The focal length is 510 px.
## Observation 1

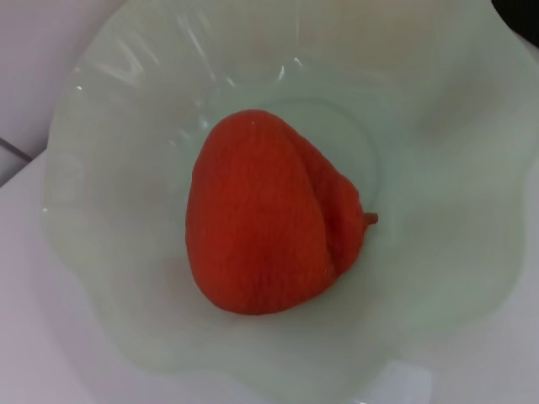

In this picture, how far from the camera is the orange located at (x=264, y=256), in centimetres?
19.6 centimetres
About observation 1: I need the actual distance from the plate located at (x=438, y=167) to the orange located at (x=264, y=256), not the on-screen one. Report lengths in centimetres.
9.6 centimetres
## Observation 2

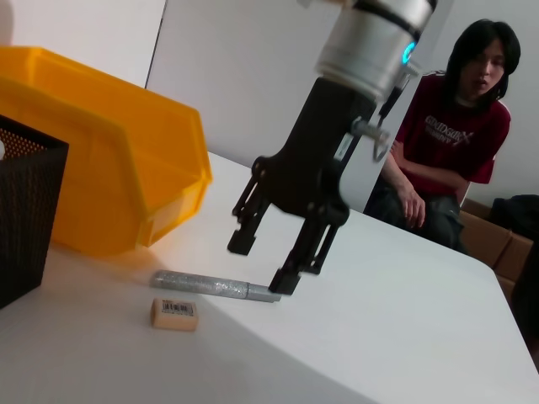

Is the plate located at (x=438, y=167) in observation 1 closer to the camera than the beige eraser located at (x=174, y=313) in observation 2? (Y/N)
Y
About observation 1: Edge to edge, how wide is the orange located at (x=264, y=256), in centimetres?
7.6 centimetres
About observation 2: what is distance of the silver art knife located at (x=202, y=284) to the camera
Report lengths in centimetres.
42.7 centimetres
